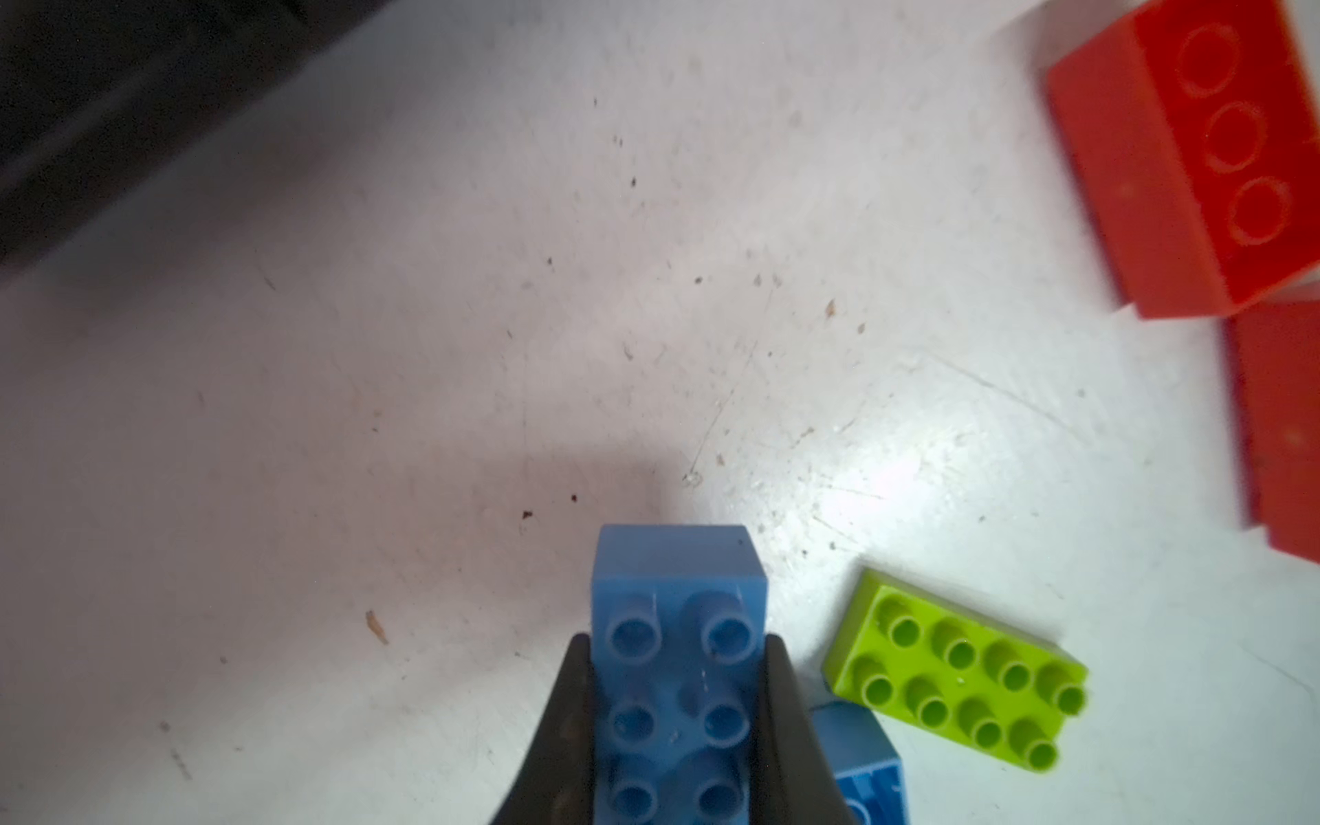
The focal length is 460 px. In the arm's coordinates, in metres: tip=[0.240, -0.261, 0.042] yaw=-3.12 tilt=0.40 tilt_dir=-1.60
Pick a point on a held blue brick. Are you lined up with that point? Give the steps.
Held blue brick: pixel (679, 564)
Where the gripper would land: (655, 593)
Error right in the image ≈ 0.004 m
Error up in the image ≈ 0.025 m
Image right, in the arm's axes = (cos(yaw), sin(yaw)) = (cos(-3.12), sin(-3.12)) = (-1.000, -0.022)
Image up, in the arm's axes = (-sin(yaw), cos(yaw)) = (0.022, -1.000)
Move = error right × image right + error up × image up = 0.004 × (-1.000, -0.022) + 0.025 × (0.022, -1.000) = (-0.003, -0.025) m
Target = tip + move = (0.240, -0.261) + (-0.003, -0.025) = (0.237, -0.286) m
Distance to move = √((-0.003)² + (-0.025)²) = 0.025 m
Lined up (within 0.02 m)? 0.025 ≥ 0.02, so no
